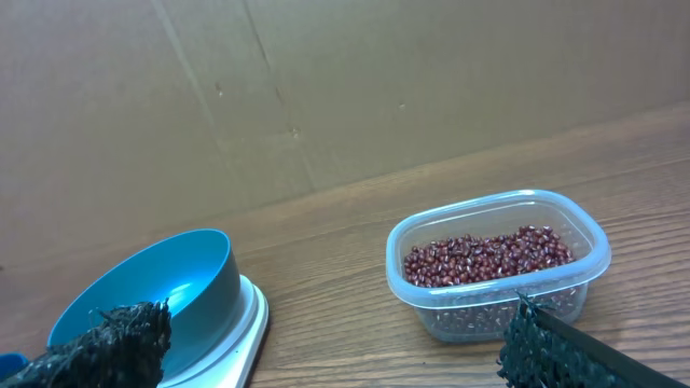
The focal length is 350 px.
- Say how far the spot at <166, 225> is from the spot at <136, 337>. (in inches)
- roughly 28.6 inches
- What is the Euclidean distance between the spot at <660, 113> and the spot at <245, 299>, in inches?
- About 25.0 inches apart.
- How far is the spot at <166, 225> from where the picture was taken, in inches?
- 28.7 inches or so.
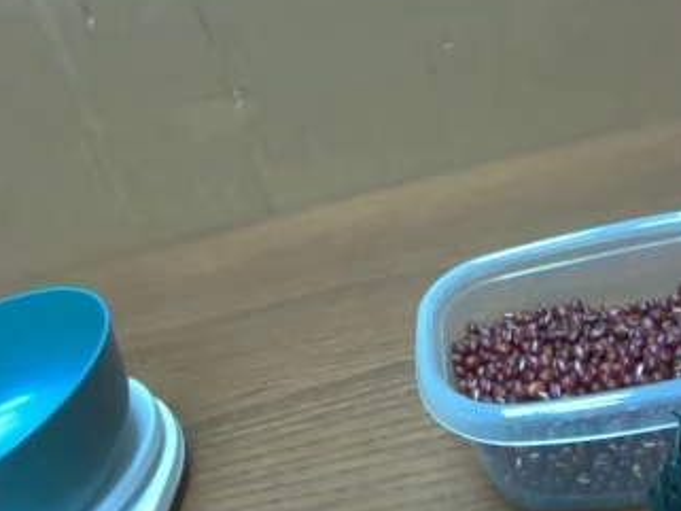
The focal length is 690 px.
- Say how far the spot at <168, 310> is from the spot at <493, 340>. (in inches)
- roughly 12.2 inches
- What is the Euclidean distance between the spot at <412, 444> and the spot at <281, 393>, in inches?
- About 3.9 inches apart.
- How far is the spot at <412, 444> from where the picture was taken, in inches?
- 13.9 inches or so.
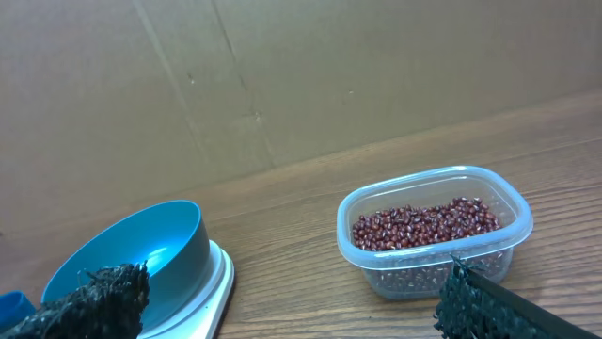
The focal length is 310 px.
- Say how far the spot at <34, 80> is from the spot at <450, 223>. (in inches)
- roughly 31.9 inches
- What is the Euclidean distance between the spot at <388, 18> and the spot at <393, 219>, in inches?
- About 14.5 inches apart.
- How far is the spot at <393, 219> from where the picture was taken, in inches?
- 12.7 inches or so.
